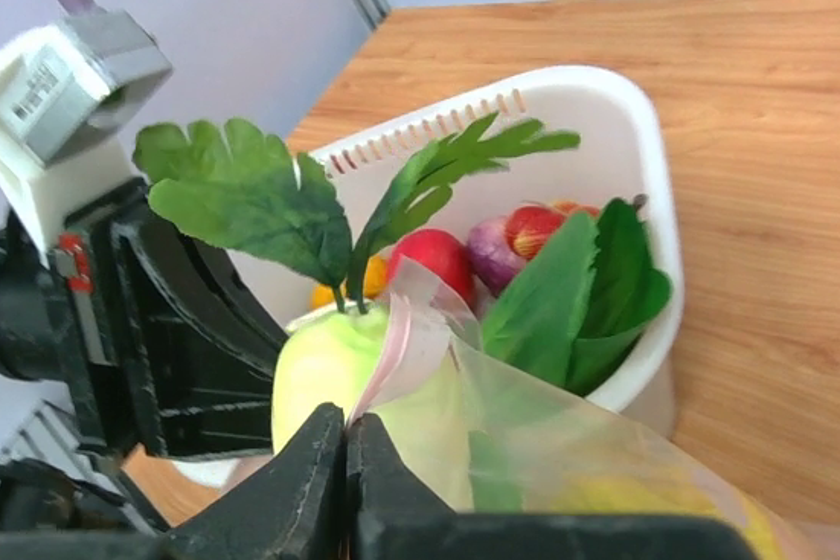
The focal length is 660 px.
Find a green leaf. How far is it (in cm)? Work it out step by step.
Position in the image: (229, 193)
Opposite edges: (136, 149), (346, 224)
Apparent size = √((346 - 136)² + (224 - 149)²) = 223 px
True size ≈ 6.5 cm
Distance = focal length · true size / apparent size = 660 · 6.5 / 223 = 19.2 cm
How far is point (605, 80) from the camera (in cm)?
41.8
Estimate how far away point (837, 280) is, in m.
0.420
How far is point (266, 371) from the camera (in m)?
0.243
